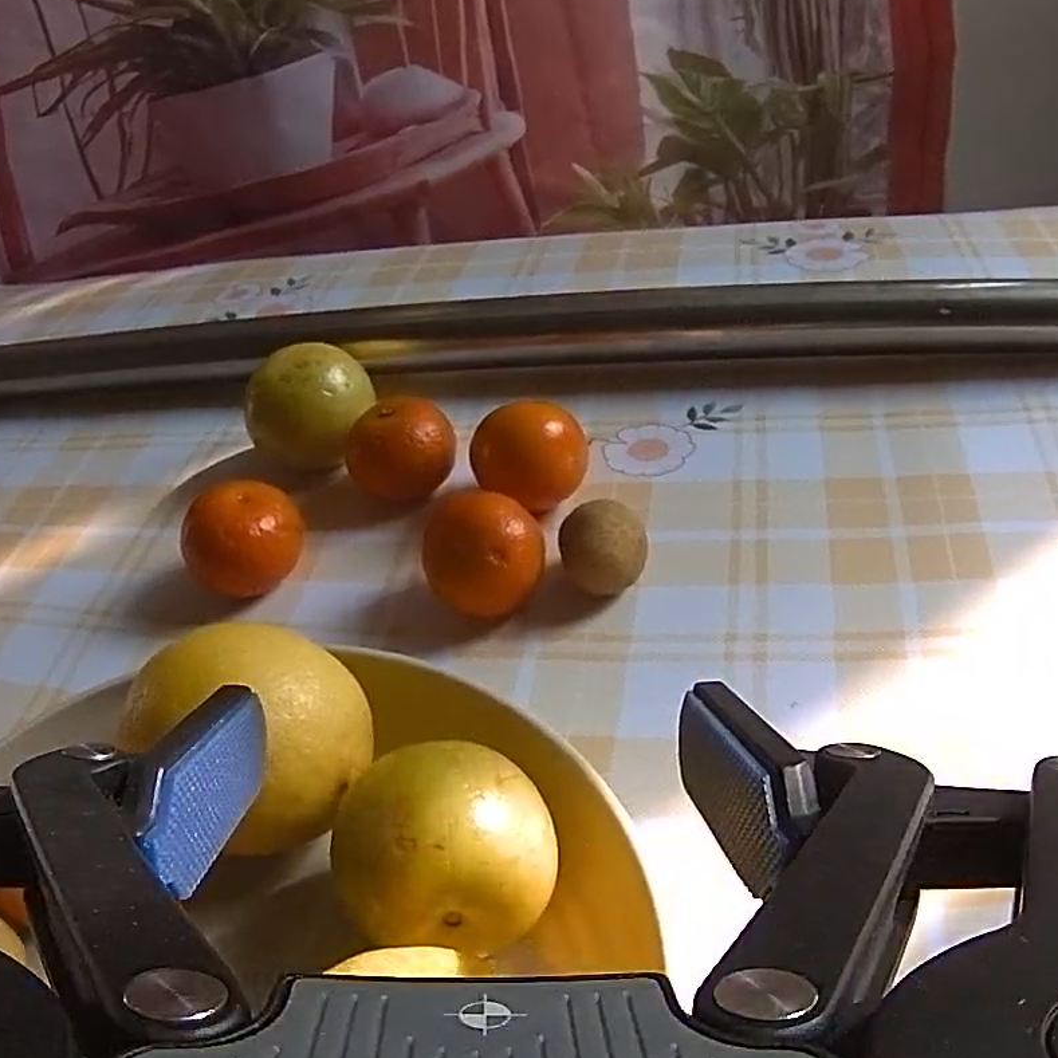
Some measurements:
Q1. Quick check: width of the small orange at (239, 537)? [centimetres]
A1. 4 cm

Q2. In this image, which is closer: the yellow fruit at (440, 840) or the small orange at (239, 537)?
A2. the yellow fruit

